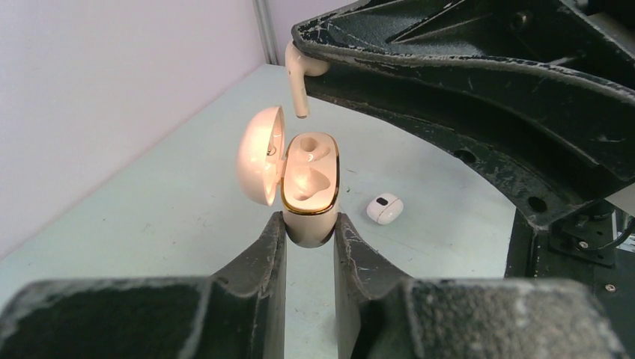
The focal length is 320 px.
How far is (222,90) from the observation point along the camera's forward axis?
85.4cm

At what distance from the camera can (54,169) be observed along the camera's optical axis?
1.850 ft

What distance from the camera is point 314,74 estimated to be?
0.13 meters

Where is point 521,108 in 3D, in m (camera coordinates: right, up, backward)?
(0.066, 0.023, -0.104)

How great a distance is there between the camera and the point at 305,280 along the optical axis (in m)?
0.44

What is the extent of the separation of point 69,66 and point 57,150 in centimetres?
14.7

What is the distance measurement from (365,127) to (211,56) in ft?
1.40

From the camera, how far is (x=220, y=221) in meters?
0.53

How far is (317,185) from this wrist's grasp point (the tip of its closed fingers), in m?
0.03

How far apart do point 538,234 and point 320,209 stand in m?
0.46

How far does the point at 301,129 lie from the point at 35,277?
0.52 m

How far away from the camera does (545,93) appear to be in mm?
96

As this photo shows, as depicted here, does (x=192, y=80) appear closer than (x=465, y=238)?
No

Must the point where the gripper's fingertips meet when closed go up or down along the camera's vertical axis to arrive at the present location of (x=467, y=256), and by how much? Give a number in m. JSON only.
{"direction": "down", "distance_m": 0.087}

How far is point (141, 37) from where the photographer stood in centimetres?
62.7

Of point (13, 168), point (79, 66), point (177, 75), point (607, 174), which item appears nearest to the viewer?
point (607, 174)

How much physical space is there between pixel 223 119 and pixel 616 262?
0.74 m

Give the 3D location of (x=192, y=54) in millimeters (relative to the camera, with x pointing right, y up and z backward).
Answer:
(-295, 291, -739)

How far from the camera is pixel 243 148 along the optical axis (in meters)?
0.11

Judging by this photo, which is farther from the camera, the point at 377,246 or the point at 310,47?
the point at 377,246

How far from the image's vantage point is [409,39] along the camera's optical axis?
4.62 inches

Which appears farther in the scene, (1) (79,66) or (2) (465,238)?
(1) (79,66)

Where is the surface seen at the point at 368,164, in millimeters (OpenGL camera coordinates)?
(88, 28, -592)

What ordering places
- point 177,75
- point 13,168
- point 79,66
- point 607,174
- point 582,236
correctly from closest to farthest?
point 607,174
point 582,236
point 13,168
point 79,66
point 177,75

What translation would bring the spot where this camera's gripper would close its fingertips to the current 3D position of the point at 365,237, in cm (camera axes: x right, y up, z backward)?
(7.1, -6.8, -33.2)

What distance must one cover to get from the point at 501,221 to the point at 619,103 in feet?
1.44

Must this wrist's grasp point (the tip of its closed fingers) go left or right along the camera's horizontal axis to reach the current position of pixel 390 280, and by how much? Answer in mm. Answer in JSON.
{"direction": "right", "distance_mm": 19}
